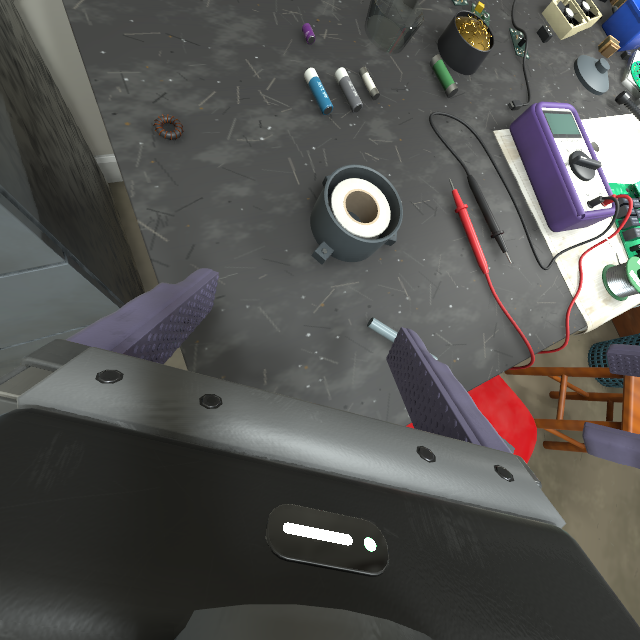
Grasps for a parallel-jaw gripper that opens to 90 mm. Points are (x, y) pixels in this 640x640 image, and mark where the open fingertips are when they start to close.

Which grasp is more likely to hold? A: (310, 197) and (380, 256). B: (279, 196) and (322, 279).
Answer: A

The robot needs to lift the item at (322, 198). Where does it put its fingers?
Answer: [[315, 191], [385, 248]]

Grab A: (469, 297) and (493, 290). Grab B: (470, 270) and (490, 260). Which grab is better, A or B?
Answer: B

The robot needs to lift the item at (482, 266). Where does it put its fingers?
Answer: [[463, 261], [488, 252]]

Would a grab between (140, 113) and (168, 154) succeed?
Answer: No

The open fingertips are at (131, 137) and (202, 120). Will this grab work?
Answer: Yes

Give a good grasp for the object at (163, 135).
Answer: [[137, 137], [197, 121]]

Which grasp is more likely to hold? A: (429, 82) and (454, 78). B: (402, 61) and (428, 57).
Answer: A

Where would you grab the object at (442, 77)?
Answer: [[429, 83], [453, 77]]

